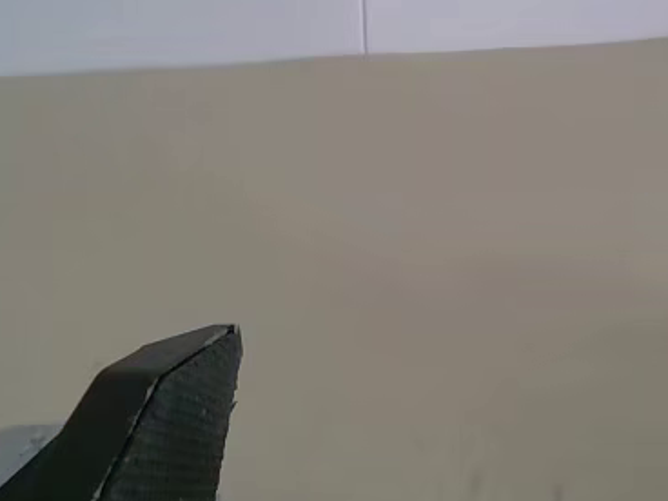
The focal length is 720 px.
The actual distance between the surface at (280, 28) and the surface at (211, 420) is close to 62.3 centimeters.
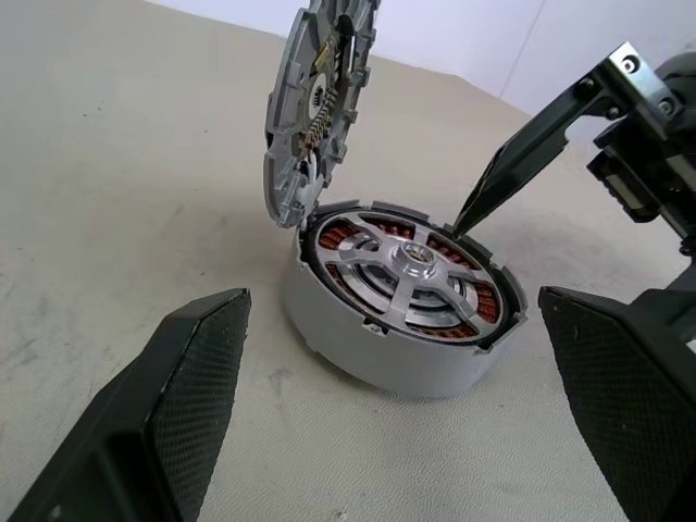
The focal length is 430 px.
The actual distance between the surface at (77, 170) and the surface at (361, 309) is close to 16.3 centimeters.
